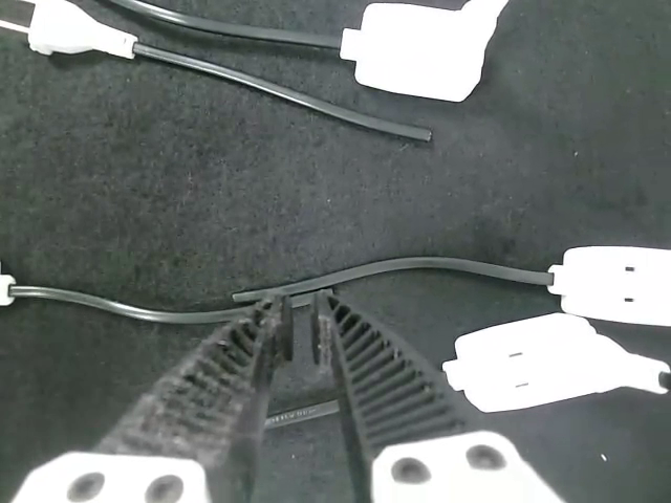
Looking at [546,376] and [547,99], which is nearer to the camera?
[546,376]

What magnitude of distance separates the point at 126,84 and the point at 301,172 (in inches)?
3.31

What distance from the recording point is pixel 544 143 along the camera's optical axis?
200 mm

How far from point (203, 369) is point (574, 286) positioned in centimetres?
14.8

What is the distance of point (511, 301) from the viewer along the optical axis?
0.641 feet

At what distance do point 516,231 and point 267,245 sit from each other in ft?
0.34

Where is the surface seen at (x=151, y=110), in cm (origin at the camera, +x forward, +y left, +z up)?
(20.3, 7.6, 5.7)

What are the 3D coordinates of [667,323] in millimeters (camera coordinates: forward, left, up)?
(175, -124, -29)

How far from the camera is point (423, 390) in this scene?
0.10 meters

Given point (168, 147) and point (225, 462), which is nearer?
point (225, 462)

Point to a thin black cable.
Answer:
(440,262)

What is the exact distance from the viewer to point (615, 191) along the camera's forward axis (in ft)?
0.65

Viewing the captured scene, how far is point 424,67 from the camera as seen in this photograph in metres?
0.19

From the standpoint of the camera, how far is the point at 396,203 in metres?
0.20

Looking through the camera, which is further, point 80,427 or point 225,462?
point 80,427

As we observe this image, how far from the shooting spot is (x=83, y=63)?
205 mm

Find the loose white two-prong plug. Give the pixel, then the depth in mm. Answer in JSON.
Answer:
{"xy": [73, 37], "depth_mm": 196}

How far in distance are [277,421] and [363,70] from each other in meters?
0.15

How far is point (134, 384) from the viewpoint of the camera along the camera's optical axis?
0.643 ft
